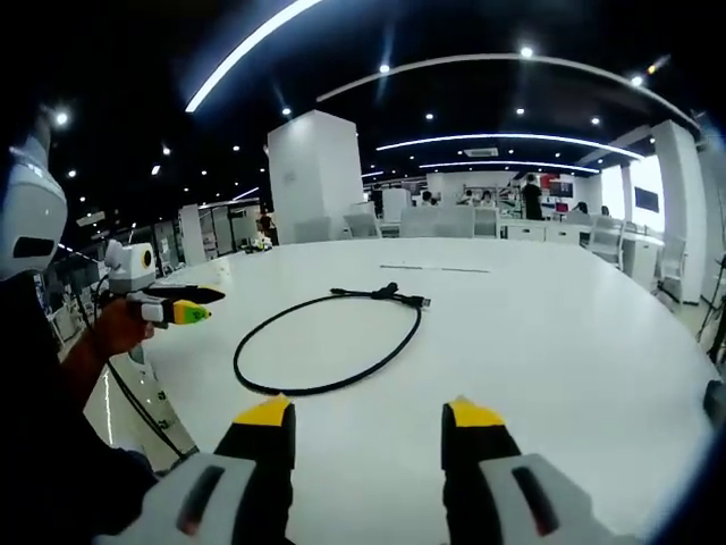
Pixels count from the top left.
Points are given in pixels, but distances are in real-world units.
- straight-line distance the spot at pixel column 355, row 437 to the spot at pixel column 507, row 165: 6.94 m.
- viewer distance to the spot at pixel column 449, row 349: 0.25 m.
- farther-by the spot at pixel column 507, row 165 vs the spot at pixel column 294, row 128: 2.18 m.
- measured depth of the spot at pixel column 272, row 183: 3.18 m.
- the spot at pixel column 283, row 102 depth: 2.39 m.
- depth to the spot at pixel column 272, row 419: 0.08 m.
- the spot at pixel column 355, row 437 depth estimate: 0.15 m.
